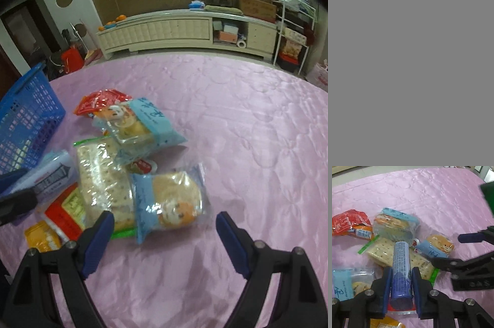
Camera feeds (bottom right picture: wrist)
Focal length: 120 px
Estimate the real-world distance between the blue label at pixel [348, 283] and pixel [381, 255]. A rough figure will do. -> About 3 inches.
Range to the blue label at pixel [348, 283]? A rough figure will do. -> About 6 inches.
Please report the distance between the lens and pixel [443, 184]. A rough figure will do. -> About 14 inches.
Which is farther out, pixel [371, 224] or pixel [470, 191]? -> Pixel [470, 191].
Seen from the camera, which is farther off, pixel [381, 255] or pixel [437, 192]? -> Pixel [437, 192].
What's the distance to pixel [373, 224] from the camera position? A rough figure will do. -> About 8 inches.
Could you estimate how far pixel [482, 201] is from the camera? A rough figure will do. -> About 14 inches.
